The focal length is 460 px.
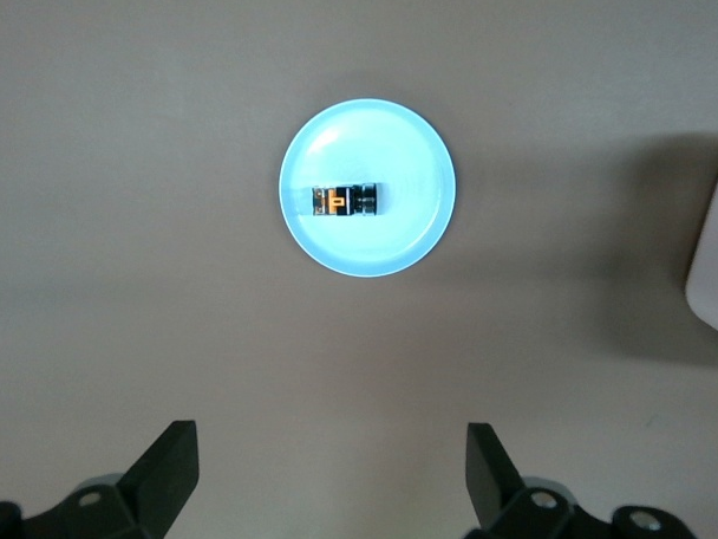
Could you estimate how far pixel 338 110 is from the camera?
0.469 metres

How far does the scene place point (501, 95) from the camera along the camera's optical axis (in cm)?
46.9

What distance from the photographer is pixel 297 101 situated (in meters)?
0.481

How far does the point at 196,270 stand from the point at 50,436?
326mm

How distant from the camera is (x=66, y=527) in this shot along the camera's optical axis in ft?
0.312

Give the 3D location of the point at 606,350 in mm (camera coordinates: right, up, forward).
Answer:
(293, -96, 537)

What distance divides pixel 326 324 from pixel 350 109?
24.3cm

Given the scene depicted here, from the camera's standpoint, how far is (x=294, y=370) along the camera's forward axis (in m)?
0.564

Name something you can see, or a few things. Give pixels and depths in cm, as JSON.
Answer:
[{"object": "blue plate", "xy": [416, 228], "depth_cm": 50.4}]

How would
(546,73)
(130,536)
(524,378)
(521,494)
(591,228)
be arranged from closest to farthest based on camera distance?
1. (130,536)
2. (521,494)
3. (546,73)
4. (591,228)
5. (524,378)

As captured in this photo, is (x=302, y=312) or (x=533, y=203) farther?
(x=302, y=312)

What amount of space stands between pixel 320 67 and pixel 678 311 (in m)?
0.483

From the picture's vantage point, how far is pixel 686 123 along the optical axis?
1.533ft

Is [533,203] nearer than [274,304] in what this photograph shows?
Yes

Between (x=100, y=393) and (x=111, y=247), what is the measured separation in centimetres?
19.7

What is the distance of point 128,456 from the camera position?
611mm

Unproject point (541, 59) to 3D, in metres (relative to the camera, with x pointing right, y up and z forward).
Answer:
(0.183, 0.211, 0.458)

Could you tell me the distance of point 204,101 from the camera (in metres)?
0.485
